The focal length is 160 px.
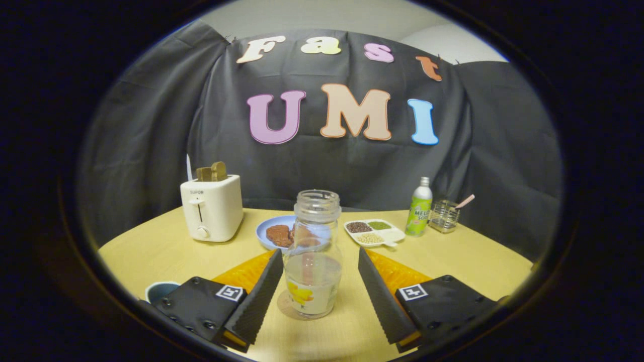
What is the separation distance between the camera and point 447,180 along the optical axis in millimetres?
733

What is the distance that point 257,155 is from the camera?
75.3 cm

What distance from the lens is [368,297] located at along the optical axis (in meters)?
0.185

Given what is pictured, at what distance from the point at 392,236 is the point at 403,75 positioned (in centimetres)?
99.8

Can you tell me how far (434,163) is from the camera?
719mm

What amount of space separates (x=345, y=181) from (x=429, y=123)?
0.605 meters

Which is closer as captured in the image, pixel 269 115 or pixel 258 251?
pixel 258 251

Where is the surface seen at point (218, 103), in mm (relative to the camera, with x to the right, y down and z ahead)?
(-628, -556, 681)

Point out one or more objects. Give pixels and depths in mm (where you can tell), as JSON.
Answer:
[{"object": "blue plate", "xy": [262, 232], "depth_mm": 384}, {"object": "round coaster", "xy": [285, 307], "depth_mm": 155}, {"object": "white toaster", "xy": [211, 207], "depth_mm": 298}, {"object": "small wire basket", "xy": [444, 216]}, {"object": "yellow worktop", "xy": [453, 251], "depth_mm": 301}, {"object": "blue cup", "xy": [160, 290]}]

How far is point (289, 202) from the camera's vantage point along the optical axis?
79.3 cm

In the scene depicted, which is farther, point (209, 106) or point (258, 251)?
point (209, 106)

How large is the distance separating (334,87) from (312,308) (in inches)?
36.19

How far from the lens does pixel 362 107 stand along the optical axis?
70.5 centimetres

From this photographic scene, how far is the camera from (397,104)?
0.705m

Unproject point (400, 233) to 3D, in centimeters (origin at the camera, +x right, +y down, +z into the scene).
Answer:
(21.0, 14.9, 41.9)

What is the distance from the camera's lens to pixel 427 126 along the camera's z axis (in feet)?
2.334

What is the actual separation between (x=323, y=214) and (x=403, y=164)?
2.460ft
